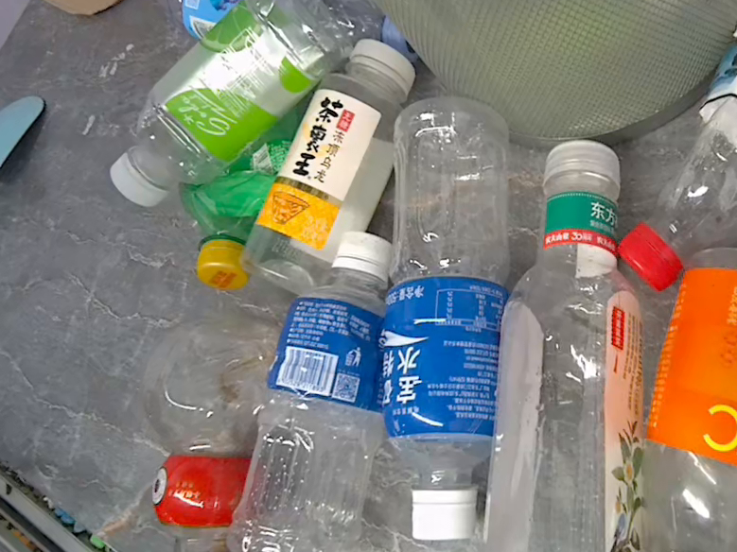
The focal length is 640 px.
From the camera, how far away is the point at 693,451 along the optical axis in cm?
23.8

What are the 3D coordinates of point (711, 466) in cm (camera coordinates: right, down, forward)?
(13.9, 7.4, 23.5)

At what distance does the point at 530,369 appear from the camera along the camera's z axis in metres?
0.278

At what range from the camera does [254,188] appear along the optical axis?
0.425 metres

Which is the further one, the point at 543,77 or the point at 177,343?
the point at 177,343

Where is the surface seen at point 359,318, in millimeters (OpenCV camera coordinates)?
(-1, 20, 342)

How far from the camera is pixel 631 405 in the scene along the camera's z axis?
0.888ft

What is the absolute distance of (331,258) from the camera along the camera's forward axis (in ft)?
1.256

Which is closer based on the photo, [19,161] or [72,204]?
[72,204]

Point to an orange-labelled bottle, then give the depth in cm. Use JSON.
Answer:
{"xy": [733, 366], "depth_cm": 23.6}

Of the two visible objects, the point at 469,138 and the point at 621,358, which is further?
the point at 469,138

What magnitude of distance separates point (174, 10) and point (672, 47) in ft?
1.447

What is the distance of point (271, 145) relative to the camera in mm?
418

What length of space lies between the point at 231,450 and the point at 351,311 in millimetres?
100

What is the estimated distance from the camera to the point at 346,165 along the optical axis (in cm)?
38.5

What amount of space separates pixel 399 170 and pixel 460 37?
0.302 ft

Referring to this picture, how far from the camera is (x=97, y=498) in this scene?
472 mm

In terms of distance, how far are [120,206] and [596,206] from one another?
38.3cm
